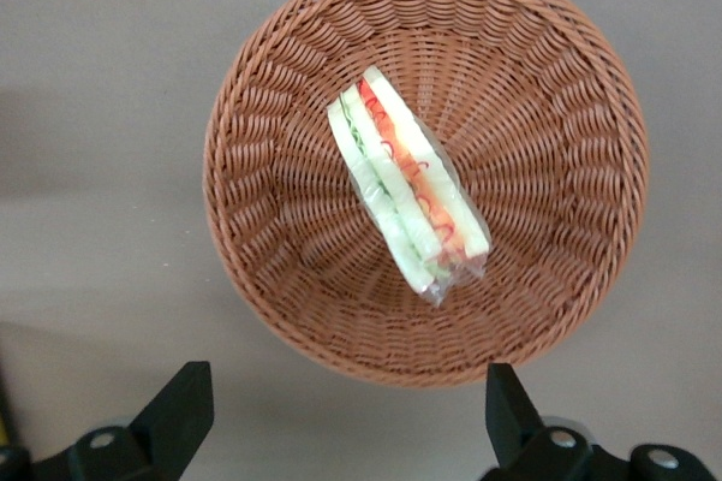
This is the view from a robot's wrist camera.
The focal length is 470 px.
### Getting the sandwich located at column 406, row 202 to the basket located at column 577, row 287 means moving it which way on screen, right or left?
right

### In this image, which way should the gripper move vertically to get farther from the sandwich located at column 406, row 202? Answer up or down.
down

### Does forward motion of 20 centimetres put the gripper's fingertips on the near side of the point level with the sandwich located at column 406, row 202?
no

